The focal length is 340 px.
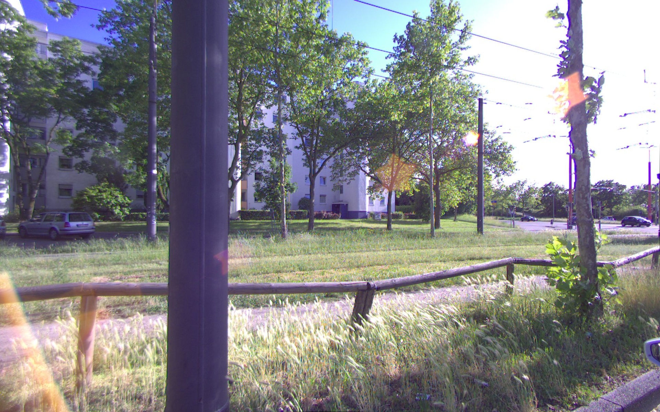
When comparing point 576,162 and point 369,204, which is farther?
point 369,204

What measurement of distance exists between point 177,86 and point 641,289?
6.85 meters

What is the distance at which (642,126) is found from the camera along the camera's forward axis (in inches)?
711

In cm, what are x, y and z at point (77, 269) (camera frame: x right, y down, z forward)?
(-565, 129, 749)

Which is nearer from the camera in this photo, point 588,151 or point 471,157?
point 588,151

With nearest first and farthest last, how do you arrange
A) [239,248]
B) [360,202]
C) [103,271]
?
1. [103,271]
2. [239,248]
3. [360,202]

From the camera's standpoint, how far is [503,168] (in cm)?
3199

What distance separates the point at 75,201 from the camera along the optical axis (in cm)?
3147

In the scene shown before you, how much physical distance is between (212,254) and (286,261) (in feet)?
9.73

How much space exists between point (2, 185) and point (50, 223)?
61.1 feet

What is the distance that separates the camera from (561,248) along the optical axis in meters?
4.54

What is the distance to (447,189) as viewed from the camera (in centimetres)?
4137

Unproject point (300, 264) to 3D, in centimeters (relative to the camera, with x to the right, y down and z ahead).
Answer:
(-80, 134, 838)

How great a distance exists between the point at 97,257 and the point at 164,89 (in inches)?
370

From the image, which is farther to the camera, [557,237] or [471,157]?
[471,157]

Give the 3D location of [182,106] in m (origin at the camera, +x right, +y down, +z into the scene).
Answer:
(-0.79, -0.52, 1.78)

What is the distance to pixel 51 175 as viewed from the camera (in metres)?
34.2

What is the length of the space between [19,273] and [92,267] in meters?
1.45

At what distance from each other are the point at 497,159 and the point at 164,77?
35767mm

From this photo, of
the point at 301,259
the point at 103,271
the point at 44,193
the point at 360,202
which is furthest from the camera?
the point at 360,202

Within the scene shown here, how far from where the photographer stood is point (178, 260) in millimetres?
8341

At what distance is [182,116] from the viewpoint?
1.79 metres

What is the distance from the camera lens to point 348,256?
9725 mm
